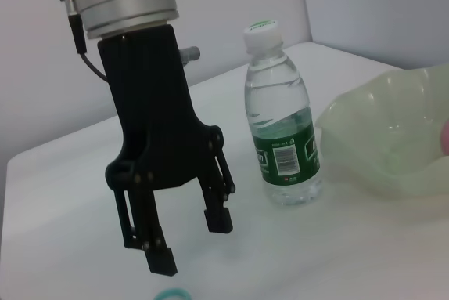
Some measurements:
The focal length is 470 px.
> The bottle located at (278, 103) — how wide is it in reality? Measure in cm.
The bottle located at (278, 103): about 5.6 cm.
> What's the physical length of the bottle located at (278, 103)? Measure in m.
It measures roughly 0.177 m.
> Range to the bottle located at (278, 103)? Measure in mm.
Depth: 425 mm.
